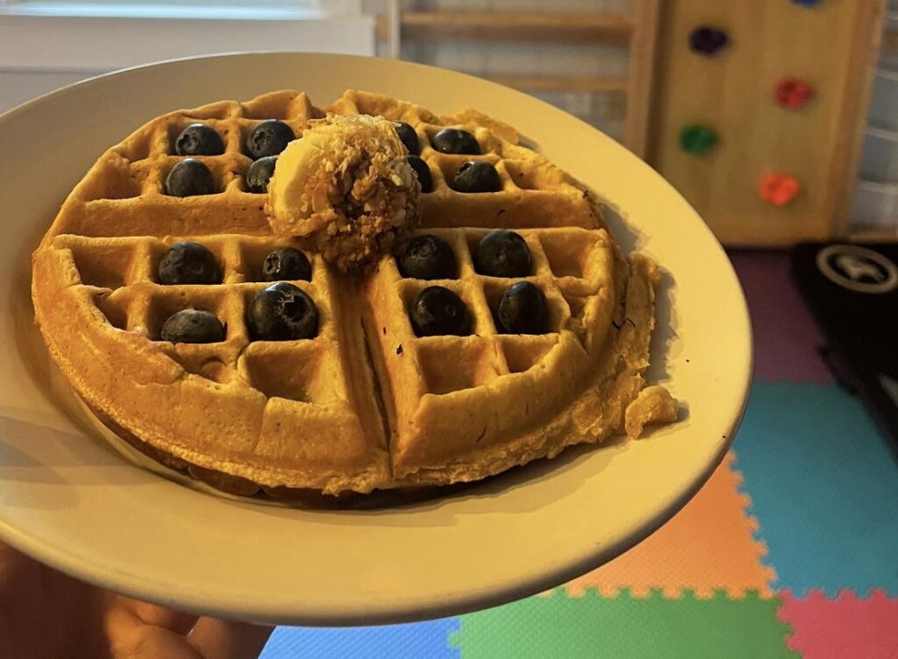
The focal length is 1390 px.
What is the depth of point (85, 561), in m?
0.323
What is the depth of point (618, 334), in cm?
40.9
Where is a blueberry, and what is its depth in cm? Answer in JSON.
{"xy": [282, 315], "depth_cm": 38.9}
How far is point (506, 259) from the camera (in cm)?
41.9
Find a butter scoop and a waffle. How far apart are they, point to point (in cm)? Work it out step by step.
Butter scoop: at (345, 189), depth ≈ 40.0 cm
Waffle: at (365, 320), depth ≈ 41.3 cm
Gap in the image plane ≈ 3.8 cm
Depth gap = 41.3 − 40.0 = 1.3 cm
Total distance = √(gap in the image plane² + depth gap²) = √(3.8² + 1.3²) = 4.0 cm
